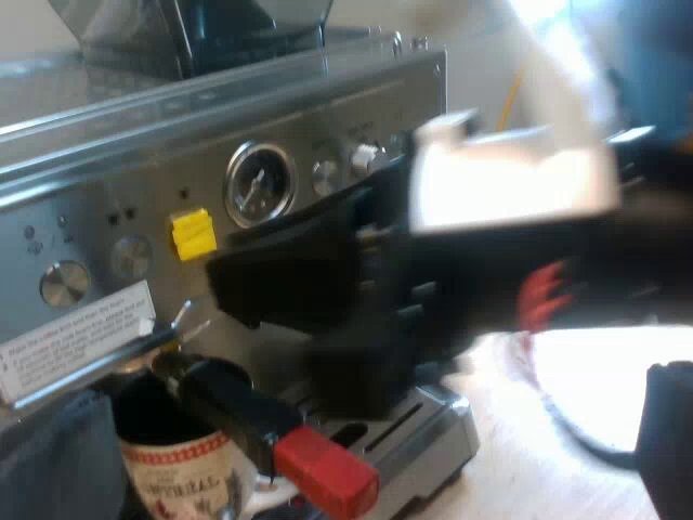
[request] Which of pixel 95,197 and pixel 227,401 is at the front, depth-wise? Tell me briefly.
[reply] Pixel 95,197 is the nearer one.
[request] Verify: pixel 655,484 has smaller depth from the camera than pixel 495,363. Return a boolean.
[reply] True
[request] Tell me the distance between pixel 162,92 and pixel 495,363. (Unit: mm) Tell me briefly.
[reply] It comes to 445 mm.
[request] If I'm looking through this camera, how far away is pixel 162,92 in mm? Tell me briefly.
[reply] That's 286 mm.
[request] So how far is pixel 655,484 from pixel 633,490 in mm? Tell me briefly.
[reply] The distance is about 426 mm.
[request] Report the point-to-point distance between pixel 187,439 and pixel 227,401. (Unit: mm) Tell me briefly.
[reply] 60 mm
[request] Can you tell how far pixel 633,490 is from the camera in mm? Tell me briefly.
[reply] Estimated at 492 mm.
